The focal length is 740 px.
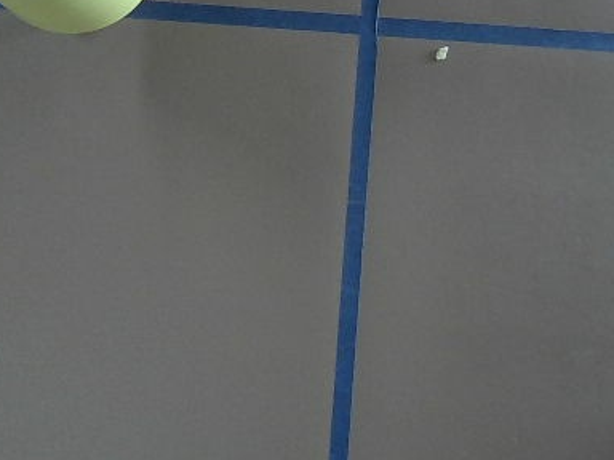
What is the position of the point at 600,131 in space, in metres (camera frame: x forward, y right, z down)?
(0.378, 0.154, -0.051)

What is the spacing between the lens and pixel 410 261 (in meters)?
0.390

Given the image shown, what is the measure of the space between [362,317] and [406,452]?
76 mm

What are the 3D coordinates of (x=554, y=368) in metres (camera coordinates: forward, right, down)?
(0.389, 0.130, 0.073)

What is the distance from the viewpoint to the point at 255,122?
0.390 metres

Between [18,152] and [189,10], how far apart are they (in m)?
0.116

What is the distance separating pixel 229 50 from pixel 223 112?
3.3 centimetres

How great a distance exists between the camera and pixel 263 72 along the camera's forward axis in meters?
0.387

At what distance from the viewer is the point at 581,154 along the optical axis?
38.0cm

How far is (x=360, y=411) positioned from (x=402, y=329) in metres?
0.048

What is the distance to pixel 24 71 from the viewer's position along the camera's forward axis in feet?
1.298

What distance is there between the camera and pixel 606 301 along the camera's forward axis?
15.13 inches

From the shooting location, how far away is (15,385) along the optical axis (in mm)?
408

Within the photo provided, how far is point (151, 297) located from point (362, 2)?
19.0 centimetres

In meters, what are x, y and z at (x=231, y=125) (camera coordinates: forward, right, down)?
(0.391, -0.040, -0.055)

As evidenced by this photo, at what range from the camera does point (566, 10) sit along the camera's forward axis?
1.228ft

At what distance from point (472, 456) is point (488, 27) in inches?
8.89

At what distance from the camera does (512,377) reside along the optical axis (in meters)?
0.391
